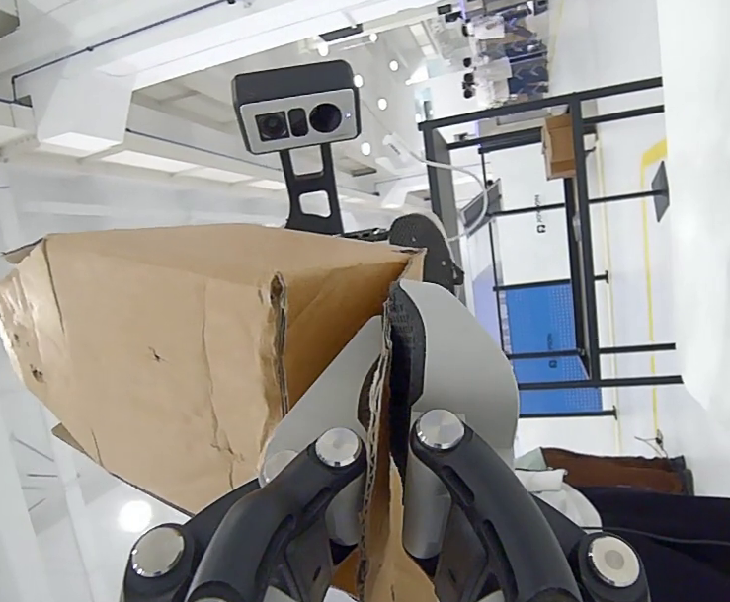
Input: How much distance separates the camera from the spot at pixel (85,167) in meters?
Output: 3.58m
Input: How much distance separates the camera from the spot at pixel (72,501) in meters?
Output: 3.18m
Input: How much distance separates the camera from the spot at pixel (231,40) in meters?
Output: 3.40m
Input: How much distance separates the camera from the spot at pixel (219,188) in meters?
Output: 4.60m
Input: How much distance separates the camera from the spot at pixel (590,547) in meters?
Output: 0.07m
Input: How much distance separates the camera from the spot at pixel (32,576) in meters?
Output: 2.76m
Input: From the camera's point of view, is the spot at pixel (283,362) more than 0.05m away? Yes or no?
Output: yes
